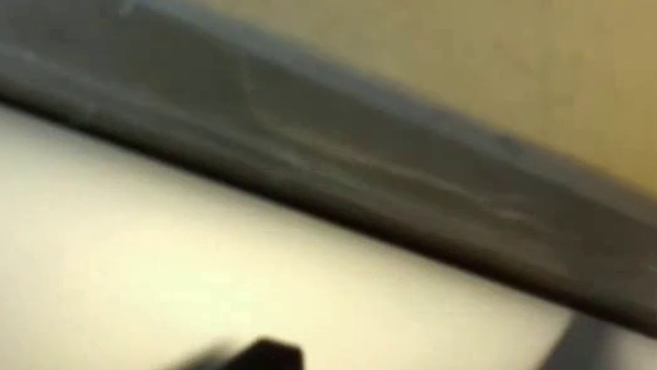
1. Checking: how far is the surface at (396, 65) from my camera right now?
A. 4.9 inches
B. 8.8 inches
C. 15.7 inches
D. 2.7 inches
A.
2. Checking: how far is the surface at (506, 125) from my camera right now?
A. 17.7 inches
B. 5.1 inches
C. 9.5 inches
B.
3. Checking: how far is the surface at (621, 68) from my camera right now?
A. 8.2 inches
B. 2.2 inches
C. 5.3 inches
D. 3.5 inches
C.
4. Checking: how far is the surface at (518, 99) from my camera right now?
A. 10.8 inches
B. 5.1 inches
B.
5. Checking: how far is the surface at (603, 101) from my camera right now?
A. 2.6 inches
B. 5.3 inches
B.
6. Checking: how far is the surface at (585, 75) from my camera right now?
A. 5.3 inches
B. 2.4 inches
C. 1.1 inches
A.
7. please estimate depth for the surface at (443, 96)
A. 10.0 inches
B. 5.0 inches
B.
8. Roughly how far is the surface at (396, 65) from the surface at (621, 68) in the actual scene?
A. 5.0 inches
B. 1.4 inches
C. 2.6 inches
B.
